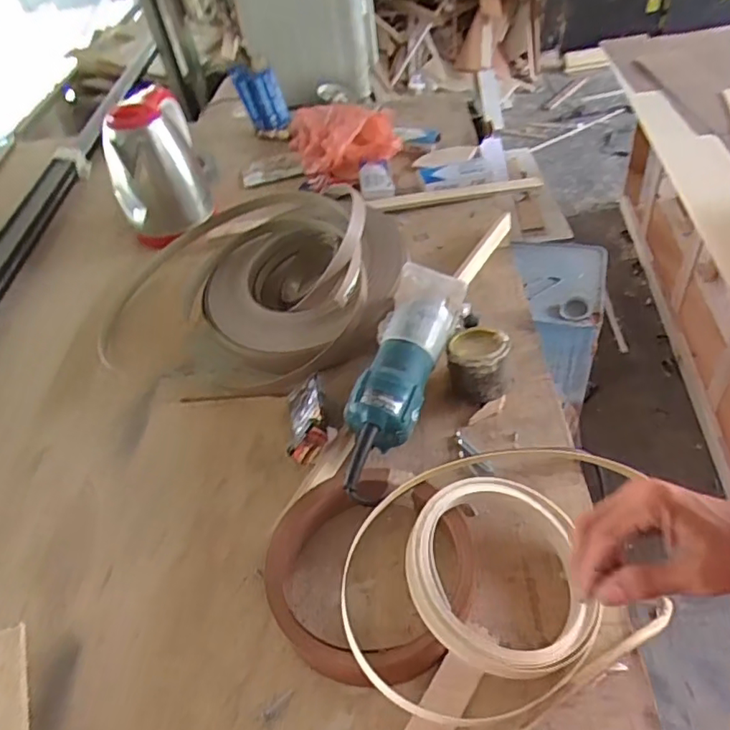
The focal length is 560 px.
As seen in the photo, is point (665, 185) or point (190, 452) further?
point (665, 185)

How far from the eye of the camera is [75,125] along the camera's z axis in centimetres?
190.6

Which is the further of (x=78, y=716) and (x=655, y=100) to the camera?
(x=655, y=100)

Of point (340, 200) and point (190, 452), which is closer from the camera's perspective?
point (190, 452)

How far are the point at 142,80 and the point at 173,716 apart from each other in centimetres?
187.9

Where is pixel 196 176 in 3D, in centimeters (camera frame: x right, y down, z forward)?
(-29.2, -32.8, 97.7)

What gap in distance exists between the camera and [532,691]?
443 mm

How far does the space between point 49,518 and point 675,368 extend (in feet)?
5.247

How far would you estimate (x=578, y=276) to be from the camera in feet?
3.326

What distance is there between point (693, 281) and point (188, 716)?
168.8 centimetres

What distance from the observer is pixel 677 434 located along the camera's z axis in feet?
5.046

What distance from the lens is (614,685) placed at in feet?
1.468

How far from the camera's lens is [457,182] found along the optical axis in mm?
976

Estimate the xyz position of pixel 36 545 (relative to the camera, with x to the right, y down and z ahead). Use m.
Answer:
(-0.346, 0.190, 0.594)

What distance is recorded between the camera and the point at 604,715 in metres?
0.438

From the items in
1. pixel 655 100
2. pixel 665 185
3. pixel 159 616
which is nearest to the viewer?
pixel 159 616

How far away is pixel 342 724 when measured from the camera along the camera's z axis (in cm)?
45.3

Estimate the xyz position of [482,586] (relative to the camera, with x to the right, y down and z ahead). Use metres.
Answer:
(0.107, 0.202, 0.515)

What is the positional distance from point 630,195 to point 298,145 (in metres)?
1.408

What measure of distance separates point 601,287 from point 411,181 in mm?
387

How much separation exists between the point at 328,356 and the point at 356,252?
135mm

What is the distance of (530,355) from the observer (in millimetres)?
711

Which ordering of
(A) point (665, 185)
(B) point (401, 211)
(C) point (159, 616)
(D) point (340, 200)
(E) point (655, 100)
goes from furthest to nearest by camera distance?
1. (A) point (665, 185)
2. (E) point (655, 100)
3. (B) point (401, 211)
4. (D) point (340, 200)
5. (C) point (159, 616)
